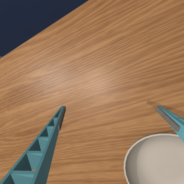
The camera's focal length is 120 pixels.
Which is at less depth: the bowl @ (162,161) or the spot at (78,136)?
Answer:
the bowl @ (162,161)
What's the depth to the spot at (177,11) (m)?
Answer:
approx. 0.21m
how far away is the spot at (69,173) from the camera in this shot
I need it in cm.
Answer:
approx. 29cm
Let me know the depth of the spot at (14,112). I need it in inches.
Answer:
approx. 13in
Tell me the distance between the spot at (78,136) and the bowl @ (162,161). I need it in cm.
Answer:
approx. 17cm
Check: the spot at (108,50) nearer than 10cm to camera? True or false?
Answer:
false
